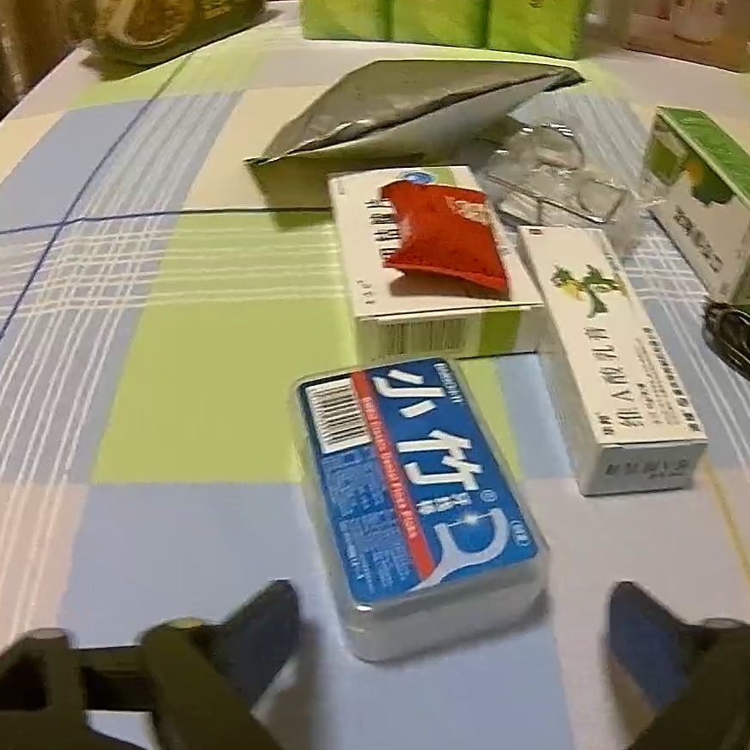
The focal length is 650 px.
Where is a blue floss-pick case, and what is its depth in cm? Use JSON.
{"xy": [417, 490], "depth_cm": 16.5}
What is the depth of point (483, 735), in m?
0.159
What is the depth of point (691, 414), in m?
0.202
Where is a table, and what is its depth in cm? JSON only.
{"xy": [19, 368], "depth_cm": 22.6}
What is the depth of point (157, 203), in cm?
30.5
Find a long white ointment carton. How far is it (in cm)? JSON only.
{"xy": [616, 362], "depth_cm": 21.5}
